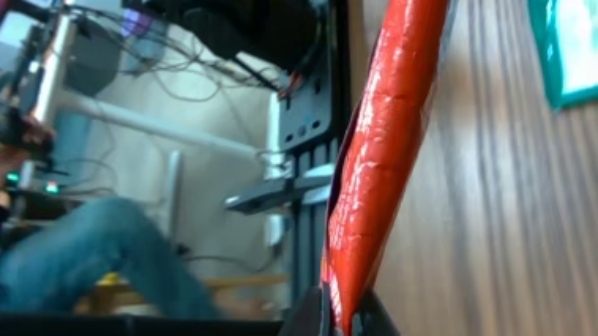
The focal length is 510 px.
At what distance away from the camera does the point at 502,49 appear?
0.315 m

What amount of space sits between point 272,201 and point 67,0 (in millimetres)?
1127

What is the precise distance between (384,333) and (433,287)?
0.859 ft

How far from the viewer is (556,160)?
272 millimetres

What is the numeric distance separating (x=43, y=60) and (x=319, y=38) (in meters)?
1.070

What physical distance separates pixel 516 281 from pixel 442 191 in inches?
2.98

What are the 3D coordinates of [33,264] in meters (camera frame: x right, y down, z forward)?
(-0.490, 0.176, 1.010)

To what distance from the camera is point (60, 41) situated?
50.01 inches

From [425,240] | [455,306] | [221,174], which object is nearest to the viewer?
[455,306]

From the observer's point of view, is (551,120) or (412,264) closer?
(551,120)

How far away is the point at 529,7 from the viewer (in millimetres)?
289

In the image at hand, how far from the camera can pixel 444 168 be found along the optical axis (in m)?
0.333

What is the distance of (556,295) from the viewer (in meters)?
0.258

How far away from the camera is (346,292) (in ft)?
0.282

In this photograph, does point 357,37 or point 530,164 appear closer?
point 530,164

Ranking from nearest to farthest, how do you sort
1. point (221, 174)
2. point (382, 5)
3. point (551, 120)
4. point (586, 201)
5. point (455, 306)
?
point (586, 201) → point (551, 120) → point (455, 306) → point (382, 5) → point (221, 174)

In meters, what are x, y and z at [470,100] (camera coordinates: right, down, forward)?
(0.114, -0.045, 0.327)

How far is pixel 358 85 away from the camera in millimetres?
423

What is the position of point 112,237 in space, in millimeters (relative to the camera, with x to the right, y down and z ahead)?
(-350, 129, 1016)

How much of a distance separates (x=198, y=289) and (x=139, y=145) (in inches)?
56.09

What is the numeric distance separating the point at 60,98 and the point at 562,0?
1.235 meters

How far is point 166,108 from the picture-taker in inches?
96.64

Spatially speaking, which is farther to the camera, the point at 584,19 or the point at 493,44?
the point at 493,44
